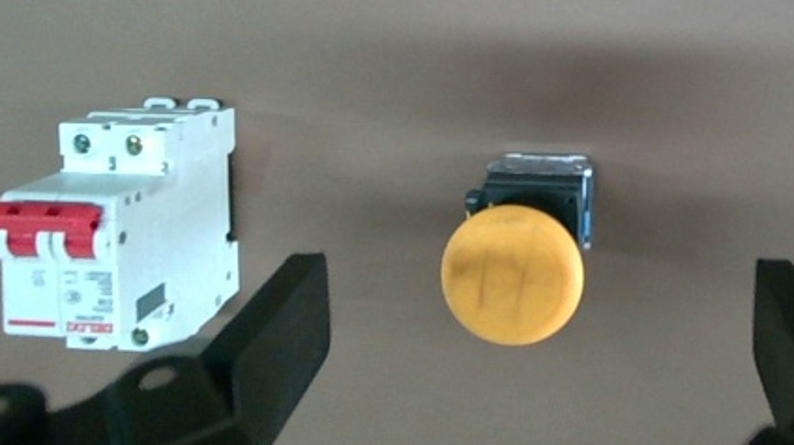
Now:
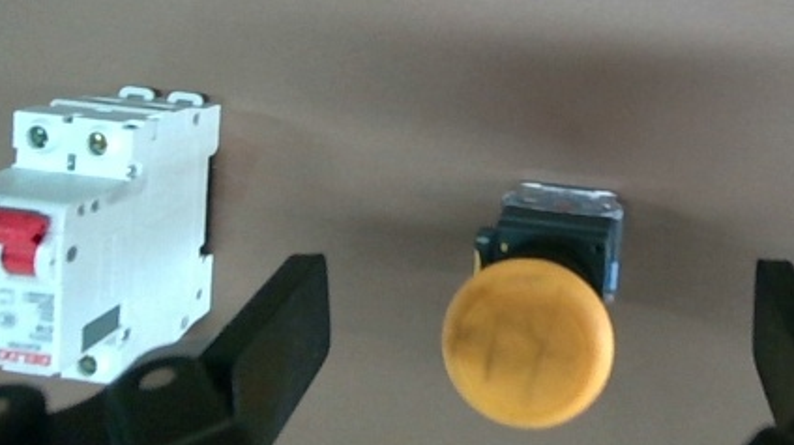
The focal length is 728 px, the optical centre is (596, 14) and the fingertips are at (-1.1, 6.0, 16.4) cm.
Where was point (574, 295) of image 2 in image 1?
[546, 231]
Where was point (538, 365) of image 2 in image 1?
[521, 291]
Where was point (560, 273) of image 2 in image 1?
[535, 215]
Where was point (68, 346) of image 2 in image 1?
[126, 316]
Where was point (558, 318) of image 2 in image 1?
[535, 250]
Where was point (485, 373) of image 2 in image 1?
[479, 300]
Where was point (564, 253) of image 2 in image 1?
[540, 202]
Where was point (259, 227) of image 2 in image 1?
[277, 213]
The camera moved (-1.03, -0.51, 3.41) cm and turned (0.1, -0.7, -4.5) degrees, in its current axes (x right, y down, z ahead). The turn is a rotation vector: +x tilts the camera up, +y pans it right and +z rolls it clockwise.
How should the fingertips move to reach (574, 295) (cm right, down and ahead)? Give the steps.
In image 1: (546, 231)
Lens distortion: small
Without the rotation = (546, 231) rotated by (-0.1, 0.7, 4.5) degrees = (538, 228)
Disparity in y = 228 - 295 = -67 px
Pixels from centre = 228 - 14 = 214 px
Depth = (focal length * move down - pixels from centre * move ahead) / disparity = (728 * (-0.51) - 214 * 3.41) / (-67) = (-371.28 - 729.74) / (-67) = -1101.02 / (-67) = 16.4 cm
Right of the camera = (x - centre x) * depth / focal length = (574 - 596) * 16.4 / 728 = -0.5 cm
Down from the camera = (y - centre y) * depth / focal length = (295 - 14) * 16.4 / 728 = 6.3 cm
Offset = (right, down, depth) - fingertips = (-0.5, 6.3, 16.4) - (-1.1, 6.0, 16.4) = (0.6, 0.3, 0.0) cm
Is that point where the fingertips would close? yes
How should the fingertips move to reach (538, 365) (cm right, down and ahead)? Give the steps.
In image 1: (521, 291)
Lens distortion: small
Without the rotation = (521, 291) rotated by (-0.1, 0.7, 4.5) degrees = (508, 286)
Disparity in y = 286 - 365 = -79 px
Pixels from centre = 286 - 14 = 272 px
Depth = (focal length * move down - pixels from centre * move ahead) / disparity = (728 * (-0.51) - 272 * 3.41) / (-79) = (-371.28 - 927.52) / (-79) = -1298.8 / (-79) = 16.4 cm
Right of the camera = (x - centre x) * depth / focal length = (538 - 596) * 16.4 / 728 = -1.3 cm
Down from the camera = (y - centre y) * depth / focal length = (365 - 14) * 16.4 / 728 = 7.9 cm
Offset = (right, down, depth) - fingertips = (-1.3, 7.9, 16.4) - (-1.1, 6.0, 16.4) = (-0.2, 1.9, 0.0) cm
Is that point where the fingertips would close? no
